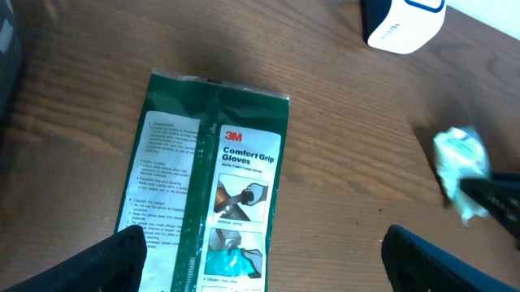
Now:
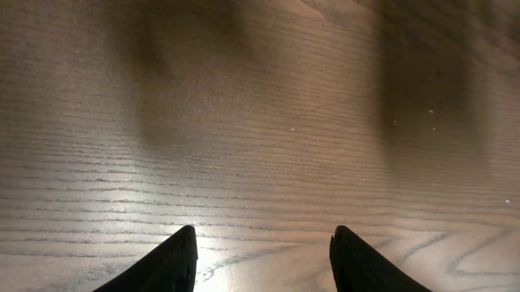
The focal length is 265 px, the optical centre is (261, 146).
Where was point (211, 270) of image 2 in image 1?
out of view
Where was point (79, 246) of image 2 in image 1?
out of view
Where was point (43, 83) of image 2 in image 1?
[90, 236]
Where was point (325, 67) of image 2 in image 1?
[290, 213]
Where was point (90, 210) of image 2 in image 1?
out of view
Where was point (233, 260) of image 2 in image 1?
out of view
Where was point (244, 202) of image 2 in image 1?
out of view
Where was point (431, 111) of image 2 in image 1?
[381, 240]
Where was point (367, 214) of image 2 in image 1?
out of view
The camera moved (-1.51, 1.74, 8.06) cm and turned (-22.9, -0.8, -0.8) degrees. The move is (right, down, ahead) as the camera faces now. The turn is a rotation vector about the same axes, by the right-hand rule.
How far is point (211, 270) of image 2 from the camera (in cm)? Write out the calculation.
Same point in image 1: out of view, so can't triangulate
Estimated depth: about 20.1 cm
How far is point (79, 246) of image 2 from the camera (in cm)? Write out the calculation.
Same point in image 1: out of view, so can't triangulate
Estimated depth: about 16.6 cm
